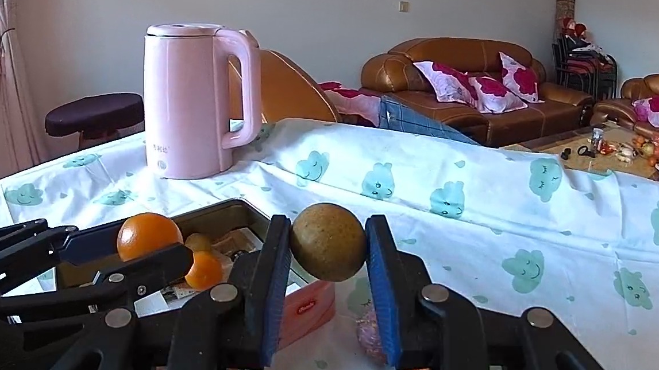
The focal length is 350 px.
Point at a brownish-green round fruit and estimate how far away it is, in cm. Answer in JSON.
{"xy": [328, 237], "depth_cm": 10.8}
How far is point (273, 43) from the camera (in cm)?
238.4
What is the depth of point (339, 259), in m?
0.106
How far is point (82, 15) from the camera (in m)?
1.802
